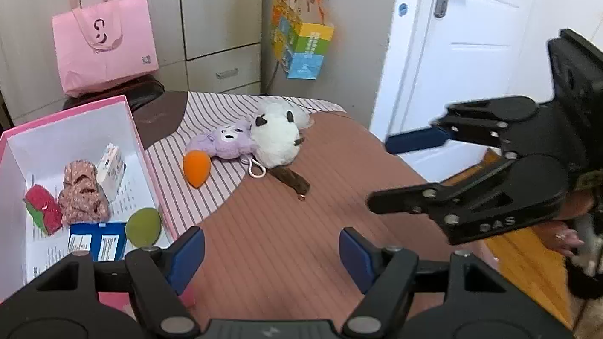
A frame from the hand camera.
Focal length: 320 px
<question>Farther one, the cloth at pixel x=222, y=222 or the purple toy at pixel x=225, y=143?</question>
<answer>The purple toy is the more distant one.</answer>
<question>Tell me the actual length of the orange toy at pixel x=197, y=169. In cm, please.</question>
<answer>5 cm, roughly.</answer>
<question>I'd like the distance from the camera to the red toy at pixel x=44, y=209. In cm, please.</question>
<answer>About 33 cm from the camera.</answer>
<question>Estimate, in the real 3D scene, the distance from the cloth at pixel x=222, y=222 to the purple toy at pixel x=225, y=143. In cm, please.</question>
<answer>Approximately 12 cm.</answer>
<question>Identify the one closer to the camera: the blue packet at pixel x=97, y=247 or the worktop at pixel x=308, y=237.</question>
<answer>The blue packet is nearer the lens.</answer>
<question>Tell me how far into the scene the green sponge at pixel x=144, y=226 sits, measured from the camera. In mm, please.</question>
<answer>343 mm or so.</answer>
